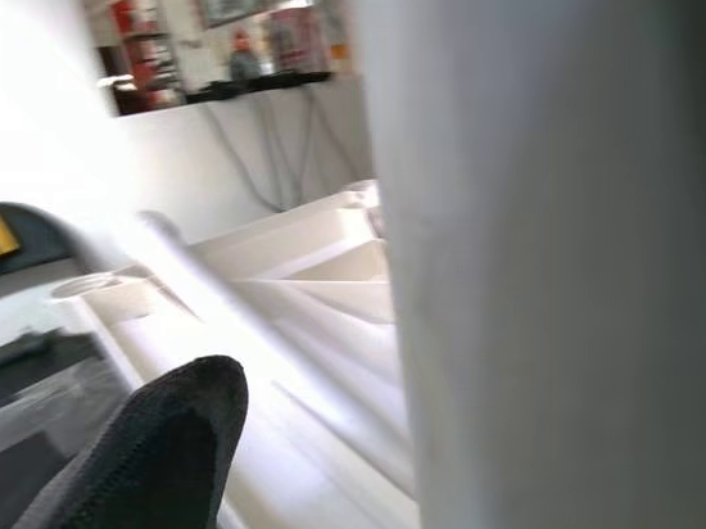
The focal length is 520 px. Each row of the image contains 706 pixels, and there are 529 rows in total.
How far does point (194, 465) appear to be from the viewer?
0.252ft

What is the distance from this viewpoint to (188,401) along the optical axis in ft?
0.255

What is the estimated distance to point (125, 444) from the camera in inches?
2.68

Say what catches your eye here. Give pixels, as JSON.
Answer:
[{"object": "tube", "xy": [539, 288]}]

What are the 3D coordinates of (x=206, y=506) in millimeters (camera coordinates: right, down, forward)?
(-22, 37, 79)

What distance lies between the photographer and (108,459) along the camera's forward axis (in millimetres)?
66

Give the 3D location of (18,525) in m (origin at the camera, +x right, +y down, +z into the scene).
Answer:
(-0.041, 0.032, 0.065)

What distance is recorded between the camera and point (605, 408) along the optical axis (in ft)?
0.377

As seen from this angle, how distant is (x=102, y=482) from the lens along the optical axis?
6.3 cm

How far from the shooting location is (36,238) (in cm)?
84.3

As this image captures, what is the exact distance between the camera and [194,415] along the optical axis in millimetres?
77

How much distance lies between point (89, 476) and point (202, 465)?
0.060ft

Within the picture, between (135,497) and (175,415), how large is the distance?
12mm
